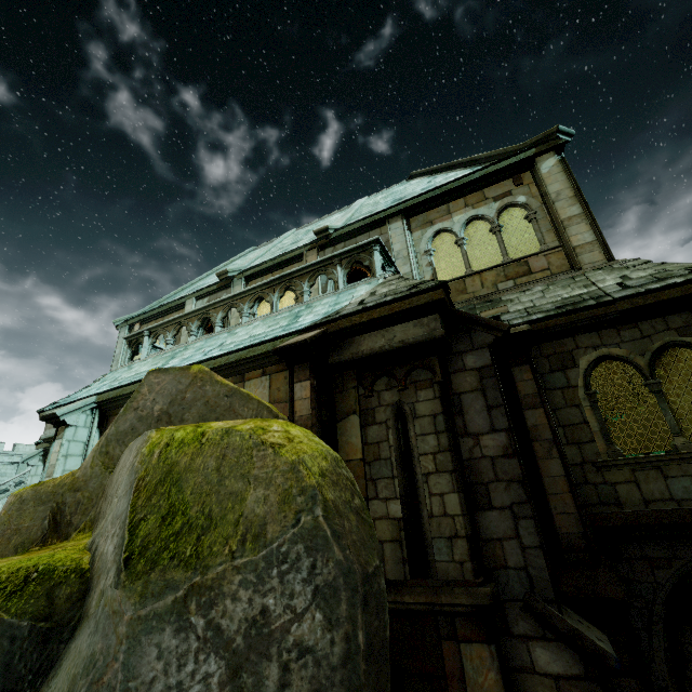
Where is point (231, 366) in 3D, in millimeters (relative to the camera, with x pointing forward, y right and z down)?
(7293, -2404, 422)

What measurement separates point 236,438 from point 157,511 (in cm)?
71

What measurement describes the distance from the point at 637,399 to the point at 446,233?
25.6 ft

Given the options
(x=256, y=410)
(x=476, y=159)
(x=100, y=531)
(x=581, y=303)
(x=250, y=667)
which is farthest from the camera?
(x=476, y=159)

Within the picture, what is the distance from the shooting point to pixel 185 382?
4.78 metres

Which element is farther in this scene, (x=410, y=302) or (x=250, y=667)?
(x=410, y=302)

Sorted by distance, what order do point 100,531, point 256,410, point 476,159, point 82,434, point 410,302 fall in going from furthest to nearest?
point 476,159
point 82,434
point 410,302
point 256,410
point 100,531

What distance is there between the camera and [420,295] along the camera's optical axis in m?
5.76

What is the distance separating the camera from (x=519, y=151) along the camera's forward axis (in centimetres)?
982

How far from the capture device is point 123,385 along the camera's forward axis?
8.59m

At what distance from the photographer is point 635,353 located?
6.24 metres

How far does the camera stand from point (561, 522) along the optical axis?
18.7 feet

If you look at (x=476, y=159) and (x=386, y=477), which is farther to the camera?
(x=476, y=159)

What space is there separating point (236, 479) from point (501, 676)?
4.10 m

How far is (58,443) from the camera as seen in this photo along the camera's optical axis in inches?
328

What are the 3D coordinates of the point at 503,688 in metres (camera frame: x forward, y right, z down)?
(3.92, 1.78, 3.88)

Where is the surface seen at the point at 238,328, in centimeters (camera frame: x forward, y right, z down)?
(905, -281, -47)

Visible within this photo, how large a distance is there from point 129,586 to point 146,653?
13.3 inches

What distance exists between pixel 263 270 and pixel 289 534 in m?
12.2

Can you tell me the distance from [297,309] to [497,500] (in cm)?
555

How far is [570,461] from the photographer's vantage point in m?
6.11

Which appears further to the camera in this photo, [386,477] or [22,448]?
[22,448]

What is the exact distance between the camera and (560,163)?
30.3 ft
